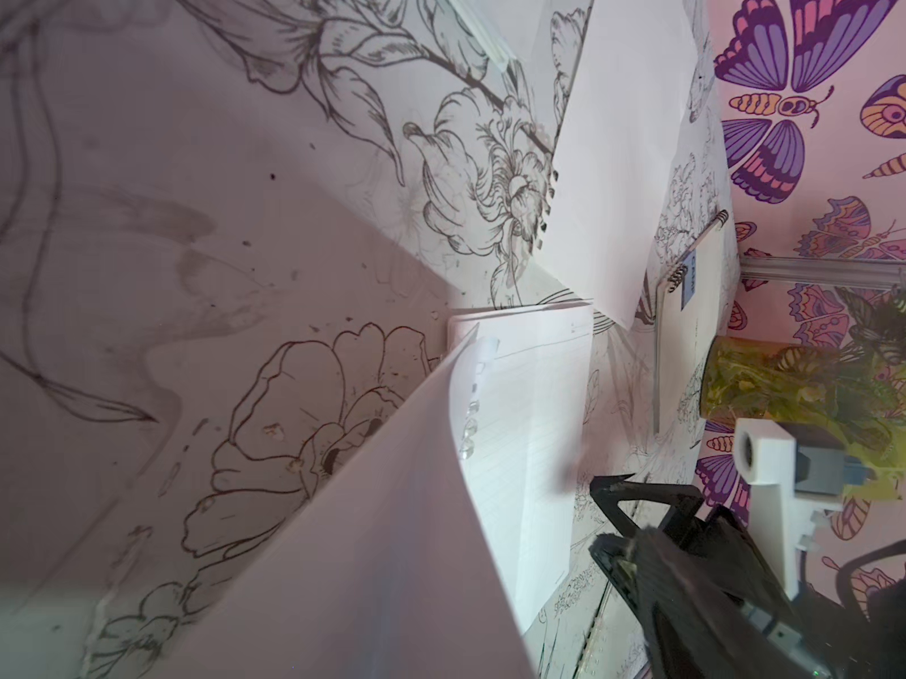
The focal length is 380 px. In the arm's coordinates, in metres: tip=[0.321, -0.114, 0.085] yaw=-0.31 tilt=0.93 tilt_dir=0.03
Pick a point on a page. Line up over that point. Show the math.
Page: at (639, 52)
Spot straight below the gripper: (345, 455)
Error right in the image ≈ 0.233 m
Error up in the image ≈ 0.197 m
Image right, in the arm's axes = (cos(yaw), sin(yaw)) = (cos(-0.31), sin(-0.31)) = (0.952, -0.305)
Image up, in the arm's axes = (-sin(yaw), cos(yaw)) = (0.305, 0.952)
Move = error right × image right + error up × image up = 0.233 × (0.952, -0.305) + 0.197 × (0.305, 0.952) = (0.282, 0.116) m
Target = tip + move = (0.321, -0.114) + (0.282, 0.116) = (0.603, 0.002) m
Distance to move = √(0.282² + 0.116²) = 0.305 m
Lined up to begin with (within 0.02 m)? 0.305 ≥ 0.02, so no
